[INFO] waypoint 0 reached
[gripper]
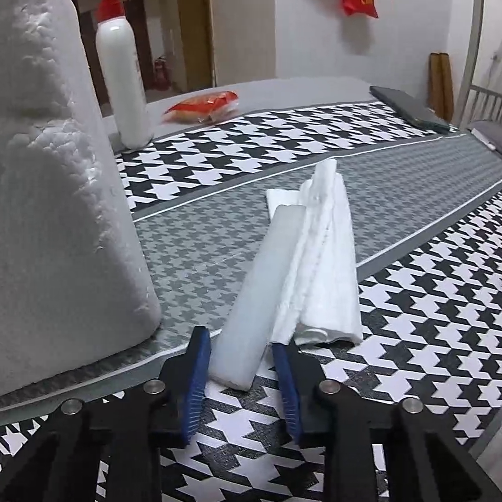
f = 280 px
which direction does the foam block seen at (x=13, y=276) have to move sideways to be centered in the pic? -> right
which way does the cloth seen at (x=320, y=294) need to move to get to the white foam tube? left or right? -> left
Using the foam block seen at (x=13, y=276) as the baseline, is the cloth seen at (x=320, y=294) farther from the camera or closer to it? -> farther
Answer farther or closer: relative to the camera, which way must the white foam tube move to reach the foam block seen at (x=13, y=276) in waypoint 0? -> closer
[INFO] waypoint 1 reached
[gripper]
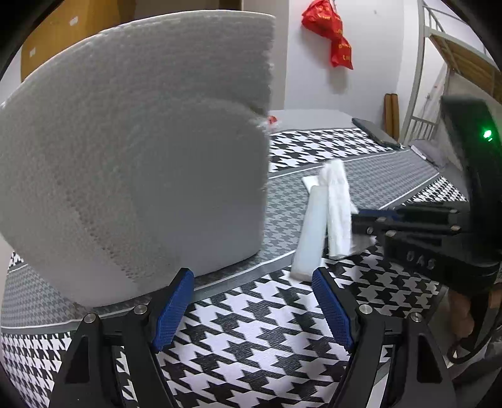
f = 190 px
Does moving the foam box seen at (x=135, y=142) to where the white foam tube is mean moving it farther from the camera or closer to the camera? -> farther
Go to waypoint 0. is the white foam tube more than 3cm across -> no
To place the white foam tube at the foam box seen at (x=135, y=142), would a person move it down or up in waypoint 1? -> up
